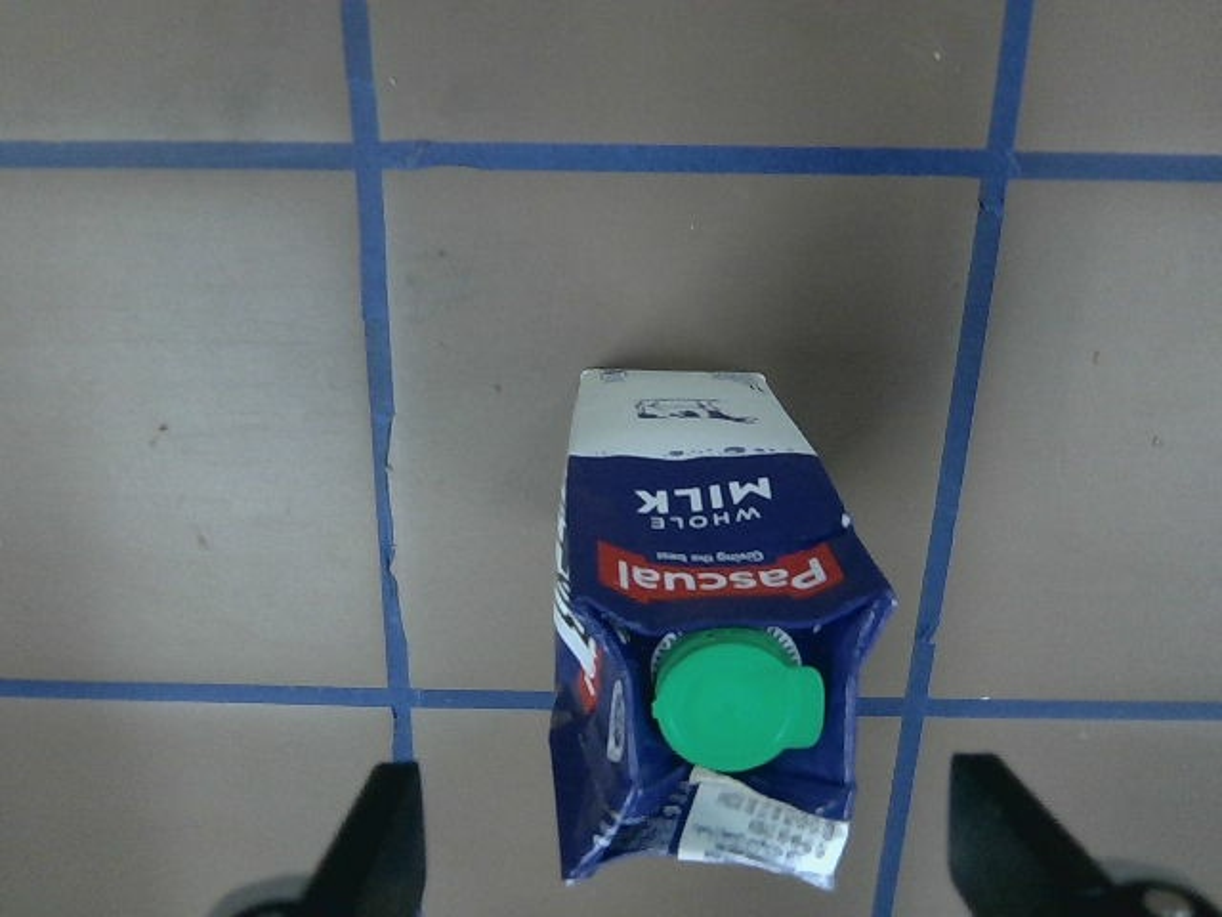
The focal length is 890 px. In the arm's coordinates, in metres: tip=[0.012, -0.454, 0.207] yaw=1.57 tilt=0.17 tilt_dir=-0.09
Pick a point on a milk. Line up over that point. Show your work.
Milk: pixel (707, 669)
Going straight down, the gripper lands at: (673, 699)
Error right in the image ≈ 0.007 m
Error up in the image ≈ 0.007 m
Image right, in the arm's axes = (cos(yaw), sin(yaw)) = (cos(1.57), sin(1.57)) = (0.001, 1.000)
Image up, in the arm's axes = (-sin(yaw), cos(yaw)) = (-1.000, 0.001)
Move = error right × image right + error up × image up = 0.007 × (0.001, 1.000) + 0.007 × (-1.000, 0.001) = (-0.007, 0.007) m
Goal = tip + move = (0.012, -0.454) + (-0.007, 0.007) = (0.005, -0.447) m
Distance to move = √((-0.007)² + 0.007²) = 0.010 m
Lined up to begin with (within 0.02 m)? 0.010 < 0.02, so yes
